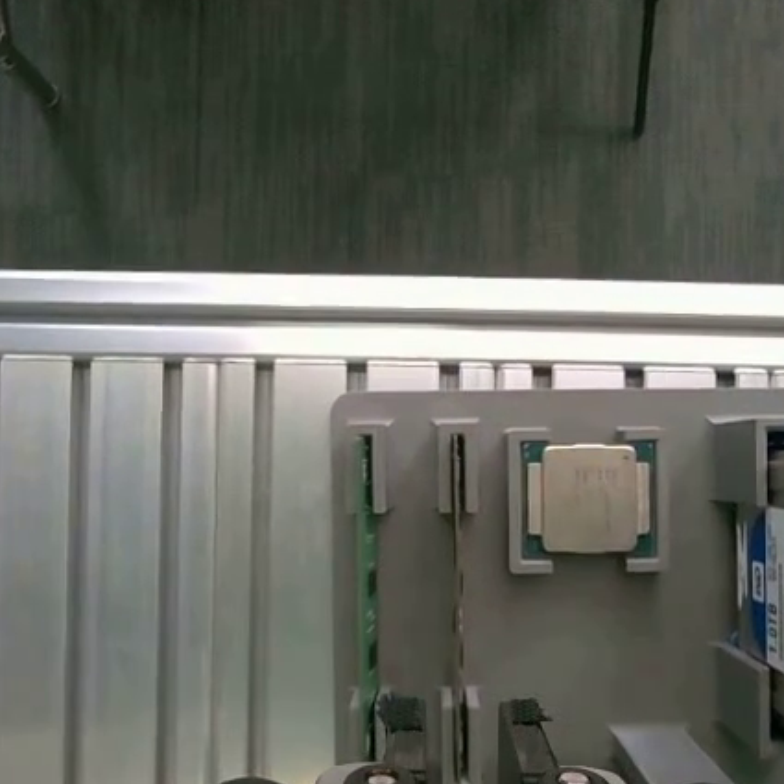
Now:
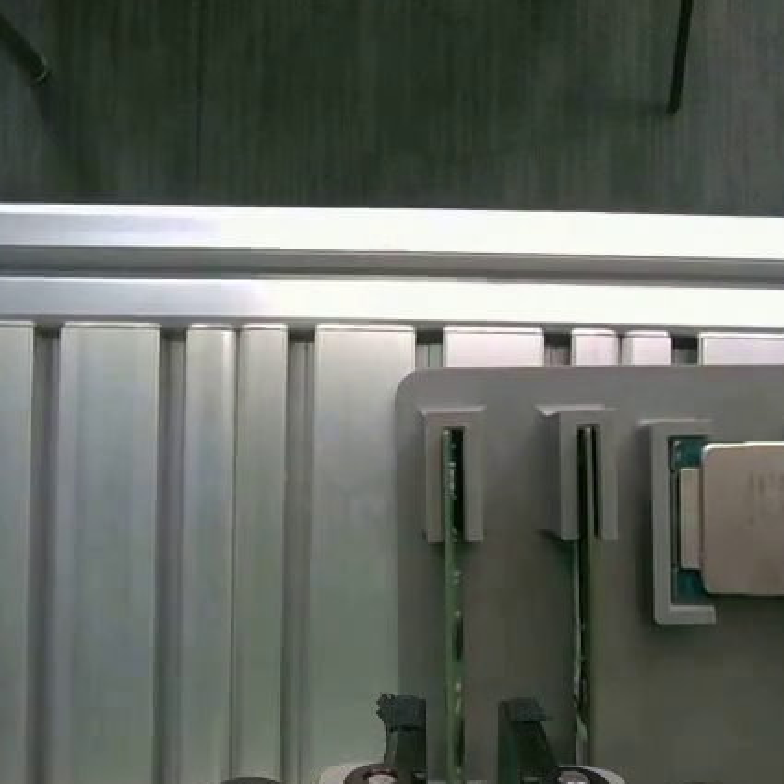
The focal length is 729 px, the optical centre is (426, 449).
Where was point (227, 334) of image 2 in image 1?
[211, 367]
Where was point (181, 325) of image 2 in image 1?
[178, 359]
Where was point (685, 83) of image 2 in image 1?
[649, 109]
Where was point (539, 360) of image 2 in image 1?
[435, 385]
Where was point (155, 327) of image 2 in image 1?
[159, 361]
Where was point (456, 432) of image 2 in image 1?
[367, 438]
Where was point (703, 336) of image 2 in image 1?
[556, 368]
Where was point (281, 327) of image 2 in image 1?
[250, 361]
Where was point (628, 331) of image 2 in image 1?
[501, 364]
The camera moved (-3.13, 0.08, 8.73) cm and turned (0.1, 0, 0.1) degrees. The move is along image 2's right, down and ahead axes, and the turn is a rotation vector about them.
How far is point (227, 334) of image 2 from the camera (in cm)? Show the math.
Match in image 1: (211, 367)
Lens distortion: small
With the camera's turn undone = (211, 367) rotated by (-0.1, 0, -0.1) degrees = (211, 369)
Parallax in y = 369 − 334 = 35 px
Pixels from centre = 369 − 449 = -80 px
Depth = (focal length × move down − pixels from centre × move ahead) / parallax = (729 × 0.08 − (-80) × 8.73) / 35 = (58.32 − (-698.4)) / 35 = 756.72 / 35 = 21.6 cm
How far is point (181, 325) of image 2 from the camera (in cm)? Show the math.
Match in image 1: (178, 359)
Lens distortion: small
With the camera's turn undone = (178, 359) rotated by (-0.1, 0, -0.1) degrees = (178, 361)
Parallax in y = 361 − 325 = 36 px
Pixels from centre = 361 − 449 = -88 px
Depth = (focal length × move down − pixels from centre × move ahead) / parallax = (729 × 0.08 − (-88) × 8.73) / 36 = (58.32 − (-768.24)) / 36 = 826.56 / 36 = 23.0 cm
